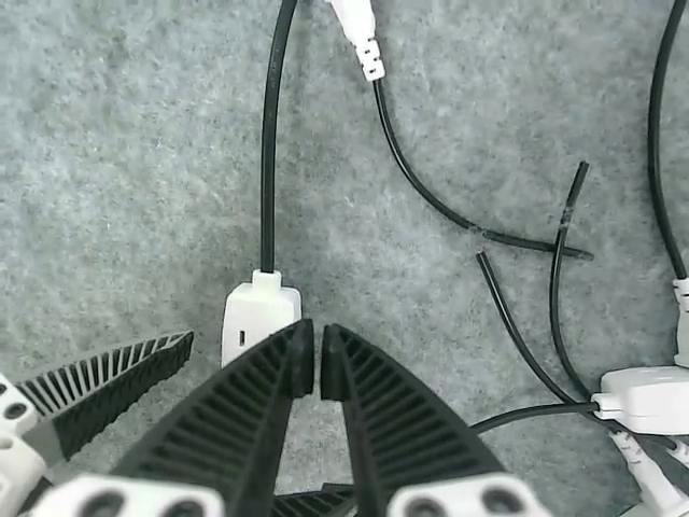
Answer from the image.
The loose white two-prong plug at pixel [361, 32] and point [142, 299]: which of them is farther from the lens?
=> point [142, 299]
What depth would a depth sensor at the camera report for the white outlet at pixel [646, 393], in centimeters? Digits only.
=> 20.1
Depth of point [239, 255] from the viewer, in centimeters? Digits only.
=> 22.1
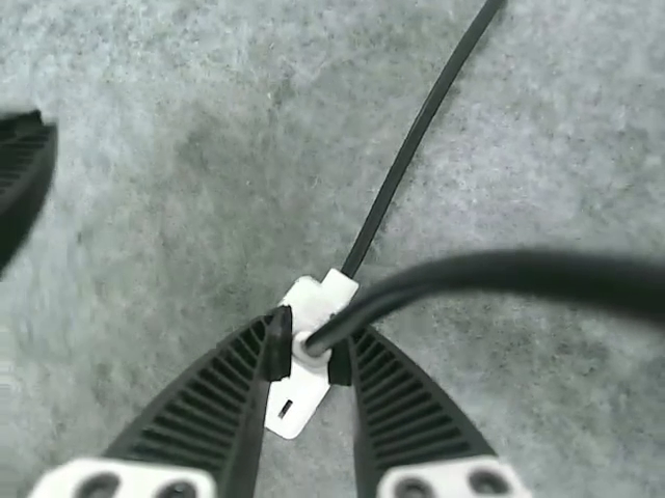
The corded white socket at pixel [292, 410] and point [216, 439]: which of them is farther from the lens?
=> corded white socket at pixel [292, 410]
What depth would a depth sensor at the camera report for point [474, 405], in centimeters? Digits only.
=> 17.3
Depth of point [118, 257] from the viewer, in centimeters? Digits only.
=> 19.4
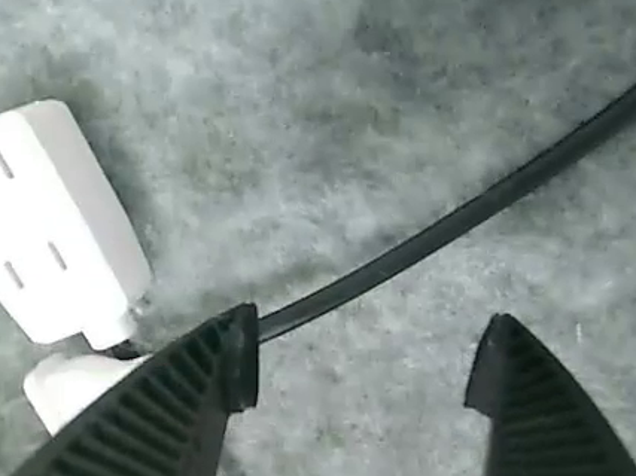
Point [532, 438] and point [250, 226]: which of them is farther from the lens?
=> point [250, 226]
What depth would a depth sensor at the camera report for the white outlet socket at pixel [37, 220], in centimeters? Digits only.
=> 14.8
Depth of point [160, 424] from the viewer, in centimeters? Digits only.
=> 9.8
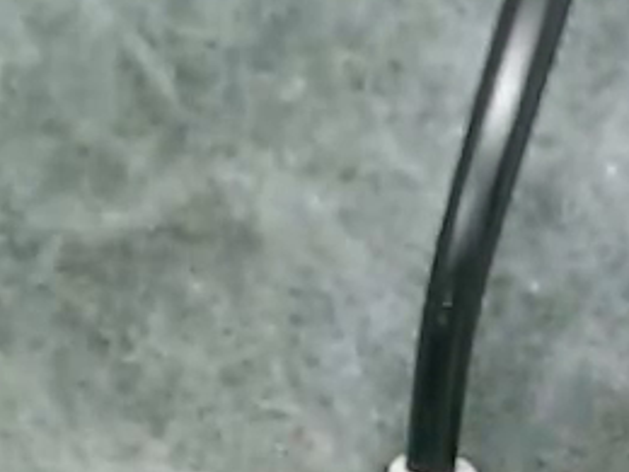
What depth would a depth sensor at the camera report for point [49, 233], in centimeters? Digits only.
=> 13.1
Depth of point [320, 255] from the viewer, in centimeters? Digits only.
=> 12.6
